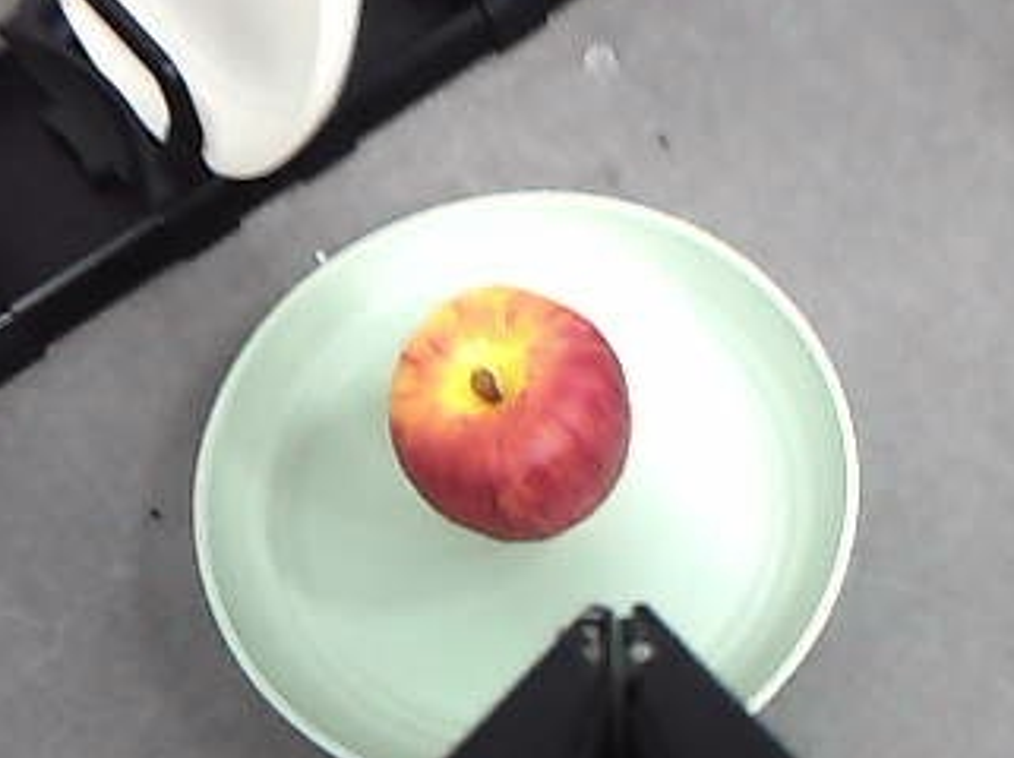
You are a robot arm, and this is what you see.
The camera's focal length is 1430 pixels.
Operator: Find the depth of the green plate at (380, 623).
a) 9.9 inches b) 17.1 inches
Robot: b
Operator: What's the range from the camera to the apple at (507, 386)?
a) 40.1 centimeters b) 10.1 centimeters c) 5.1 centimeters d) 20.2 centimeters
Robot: a
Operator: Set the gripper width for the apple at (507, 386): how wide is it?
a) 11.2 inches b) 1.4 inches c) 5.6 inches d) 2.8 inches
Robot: d
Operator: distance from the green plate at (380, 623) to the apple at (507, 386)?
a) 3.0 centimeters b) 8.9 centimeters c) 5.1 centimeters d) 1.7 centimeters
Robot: b
